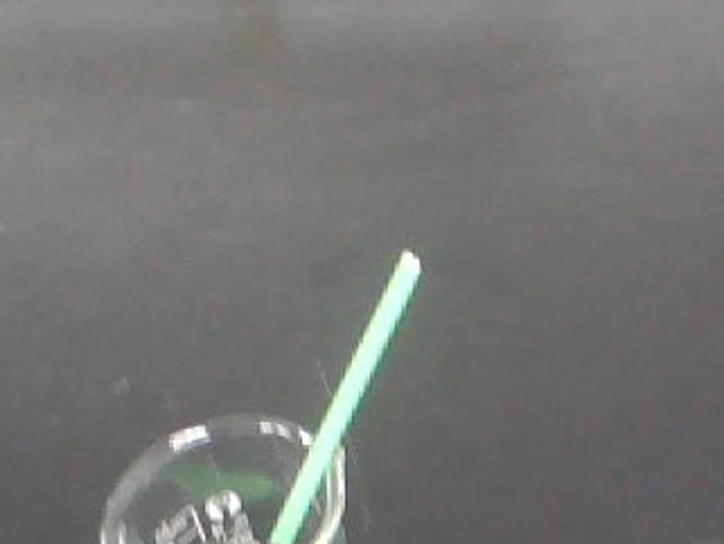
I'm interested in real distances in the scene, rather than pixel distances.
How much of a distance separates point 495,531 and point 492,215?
5.51 inches

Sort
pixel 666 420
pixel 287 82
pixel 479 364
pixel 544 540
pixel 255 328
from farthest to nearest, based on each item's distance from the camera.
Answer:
pixel 287 82, pixel 255 328, pixel 479 364, pixel 666 420, pixel 544 540

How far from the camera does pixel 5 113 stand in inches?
19.32

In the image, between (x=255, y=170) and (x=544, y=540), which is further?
(x=255, y=170)

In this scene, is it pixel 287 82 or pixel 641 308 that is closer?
pixel 641 308

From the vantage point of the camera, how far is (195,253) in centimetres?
40.2

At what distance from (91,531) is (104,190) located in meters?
0.163

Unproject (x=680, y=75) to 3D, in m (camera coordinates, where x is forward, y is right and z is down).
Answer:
(0.457, 0.132, -0.082)

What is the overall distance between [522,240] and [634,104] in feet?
0.320

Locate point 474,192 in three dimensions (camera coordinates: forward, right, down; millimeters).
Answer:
(410, 41, -29)

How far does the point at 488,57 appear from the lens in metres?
0.486

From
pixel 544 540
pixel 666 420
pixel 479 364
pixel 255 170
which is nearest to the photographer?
pixel 544 540

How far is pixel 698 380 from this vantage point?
1.064ft

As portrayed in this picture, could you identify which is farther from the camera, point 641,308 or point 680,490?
point 641,308

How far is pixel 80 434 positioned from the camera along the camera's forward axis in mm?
342

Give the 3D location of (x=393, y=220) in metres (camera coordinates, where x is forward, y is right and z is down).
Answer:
(0.404, 0.011, -0.019)

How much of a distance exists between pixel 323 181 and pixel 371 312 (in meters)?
0.079

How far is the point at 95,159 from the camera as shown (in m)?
0.456

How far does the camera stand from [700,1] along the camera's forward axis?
504mm

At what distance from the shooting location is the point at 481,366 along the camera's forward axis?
1.118 feet

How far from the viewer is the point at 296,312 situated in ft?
1.217

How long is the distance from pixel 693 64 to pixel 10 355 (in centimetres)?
29.0

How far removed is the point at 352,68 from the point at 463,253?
0.456 feet
